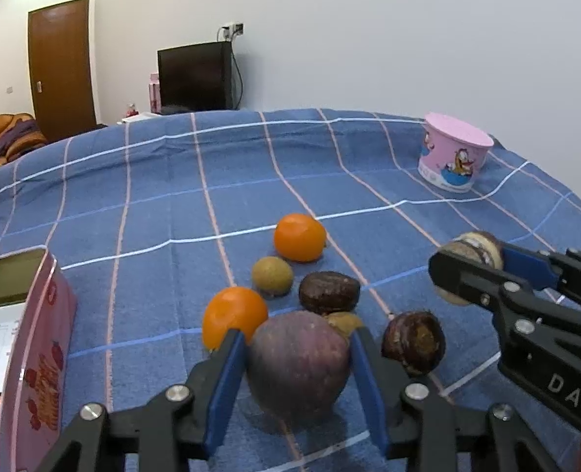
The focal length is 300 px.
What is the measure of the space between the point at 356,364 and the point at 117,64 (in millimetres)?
3657

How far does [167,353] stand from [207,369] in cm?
8.0

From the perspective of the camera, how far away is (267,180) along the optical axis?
34.0 centimetres

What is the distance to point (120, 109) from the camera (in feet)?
9.262

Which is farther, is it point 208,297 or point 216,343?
point 208,297

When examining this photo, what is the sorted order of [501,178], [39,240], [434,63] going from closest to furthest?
[39,240] → [501,178] → [434,63]

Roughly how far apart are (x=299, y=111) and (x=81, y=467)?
16.88 inches

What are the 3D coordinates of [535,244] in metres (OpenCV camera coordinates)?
(0.293, 0.003, 0.271)

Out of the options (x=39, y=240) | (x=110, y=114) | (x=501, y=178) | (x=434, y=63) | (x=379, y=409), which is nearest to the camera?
(x=379, y=409)

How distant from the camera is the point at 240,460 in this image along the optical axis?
0.349 feet

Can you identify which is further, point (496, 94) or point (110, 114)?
point (110, 114)

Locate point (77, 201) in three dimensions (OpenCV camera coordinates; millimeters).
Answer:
(-249, -46, 285)

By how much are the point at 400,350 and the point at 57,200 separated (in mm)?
385

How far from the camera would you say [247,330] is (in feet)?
0.494

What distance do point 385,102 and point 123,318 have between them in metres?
1.162

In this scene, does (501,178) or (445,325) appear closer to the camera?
(445,325)

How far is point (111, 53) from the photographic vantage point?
2530 millimetres

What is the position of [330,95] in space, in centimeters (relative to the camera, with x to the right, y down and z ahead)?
(17.3, -62.3, 121.0)

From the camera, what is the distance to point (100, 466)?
43 mm

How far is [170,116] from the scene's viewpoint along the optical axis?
0.355 meters

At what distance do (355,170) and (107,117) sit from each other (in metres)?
4.114

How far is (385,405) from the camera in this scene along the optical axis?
69mm

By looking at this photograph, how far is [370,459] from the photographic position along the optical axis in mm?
109
